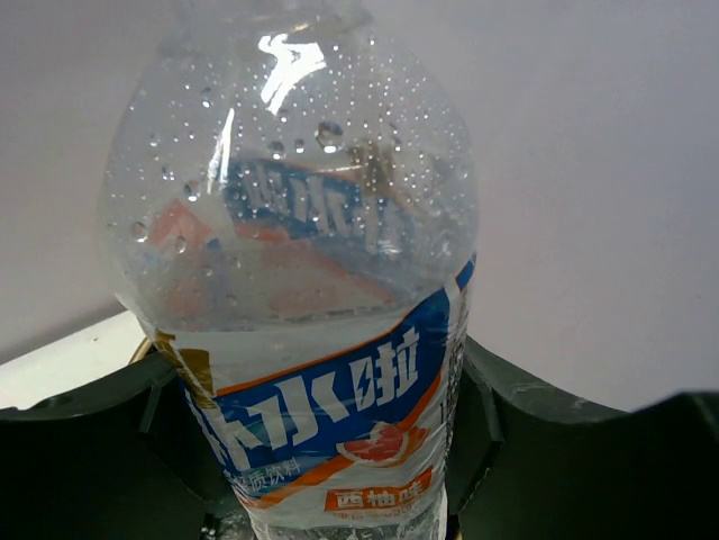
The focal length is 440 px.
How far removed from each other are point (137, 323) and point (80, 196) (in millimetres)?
190

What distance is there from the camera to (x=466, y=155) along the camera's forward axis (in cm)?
52.5

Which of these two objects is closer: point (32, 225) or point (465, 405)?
point (465, 405)

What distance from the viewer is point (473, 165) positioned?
20.69 inches

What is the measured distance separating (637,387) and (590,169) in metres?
0.253

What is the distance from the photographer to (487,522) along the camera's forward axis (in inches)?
3.31

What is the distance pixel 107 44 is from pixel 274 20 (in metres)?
0.174

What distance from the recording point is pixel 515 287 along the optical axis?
551 mm

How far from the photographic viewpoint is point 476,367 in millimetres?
95

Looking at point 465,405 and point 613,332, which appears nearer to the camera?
point 465,405

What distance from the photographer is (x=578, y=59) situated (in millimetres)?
413

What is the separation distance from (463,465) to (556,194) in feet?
1.451

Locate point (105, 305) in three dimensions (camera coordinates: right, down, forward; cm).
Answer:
(-31.4, 4.0, 55.8)

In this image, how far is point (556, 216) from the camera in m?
0.484

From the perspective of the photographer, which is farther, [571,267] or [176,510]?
[571,267]

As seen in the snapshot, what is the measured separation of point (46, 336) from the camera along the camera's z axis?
51.9 centimetres

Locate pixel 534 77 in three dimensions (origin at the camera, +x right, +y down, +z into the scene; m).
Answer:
(0.186, -0.200, 0.445)

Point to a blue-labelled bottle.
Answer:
[305,224]
